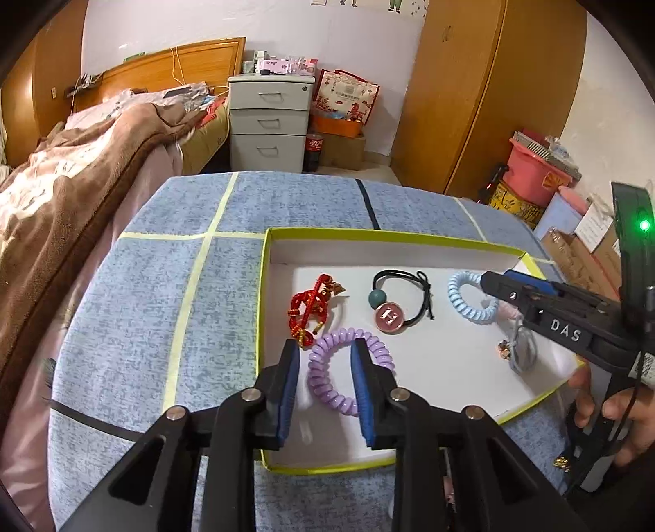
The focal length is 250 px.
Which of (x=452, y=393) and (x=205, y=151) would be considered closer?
(x=452, y=393)

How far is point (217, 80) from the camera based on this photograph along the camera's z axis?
1010 millimetres

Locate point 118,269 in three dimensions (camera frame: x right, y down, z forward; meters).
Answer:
(-0.173, -0.010, 0.161)

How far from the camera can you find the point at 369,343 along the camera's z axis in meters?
0.15

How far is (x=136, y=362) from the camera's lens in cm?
12.0

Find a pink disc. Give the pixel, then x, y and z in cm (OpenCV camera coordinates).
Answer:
(393, 311), at (4.7, 2.0, 16.4)

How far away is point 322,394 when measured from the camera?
0.421ft

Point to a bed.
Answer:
[82, 172]

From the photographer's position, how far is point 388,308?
0.16 metres

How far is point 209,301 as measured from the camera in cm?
16.1

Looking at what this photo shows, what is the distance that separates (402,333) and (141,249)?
22.7 centimetres

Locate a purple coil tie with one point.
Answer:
(340, 389)

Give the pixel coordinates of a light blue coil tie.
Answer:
(467, 301)

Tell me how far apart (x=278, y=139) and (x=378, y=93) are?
78.4cm

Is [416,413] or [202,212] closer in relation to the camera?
[416,413]

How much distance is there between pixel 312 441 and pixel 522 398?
0.544 feet

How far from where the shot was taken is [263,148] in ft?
3.62

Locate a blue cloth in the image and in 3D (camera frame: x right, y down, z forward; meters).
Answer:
(164, 307), at (-0.111, 0.018, 0.150)

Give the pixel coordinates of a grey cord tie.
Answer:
(522, 348)

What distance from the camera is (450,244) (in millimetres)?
202

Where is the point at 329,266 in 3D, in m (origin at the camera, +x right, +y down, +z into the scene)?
(0.005, -0.012, 0.196)

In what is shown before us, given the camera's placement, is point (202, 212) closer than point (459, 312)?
No

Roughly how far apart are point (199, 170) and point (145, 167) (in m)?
0.43
